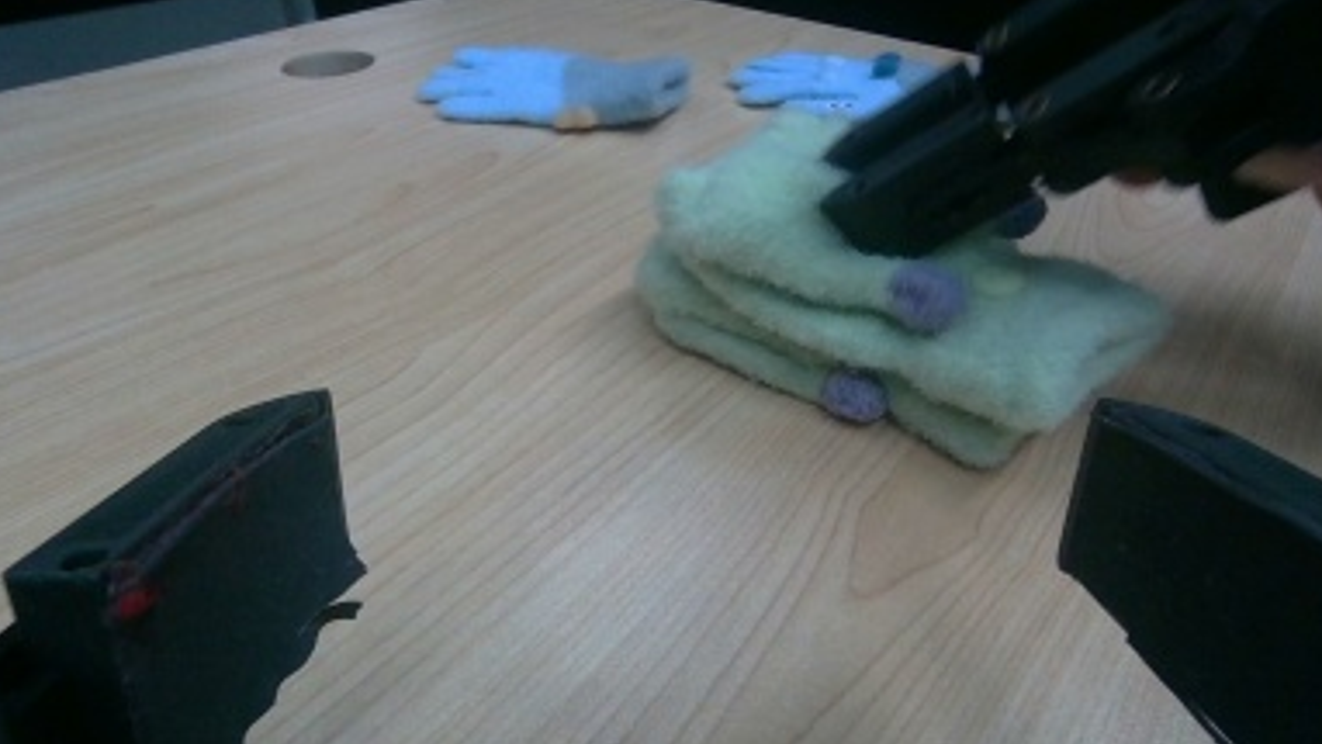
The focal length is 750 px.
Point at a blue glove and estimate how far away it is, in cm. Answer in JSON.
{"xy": [548, 88], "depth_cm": 35.0}
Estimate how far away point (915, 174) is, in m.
0.16
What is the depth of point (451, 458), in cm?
17.8
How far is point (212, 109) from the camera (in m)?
0.36
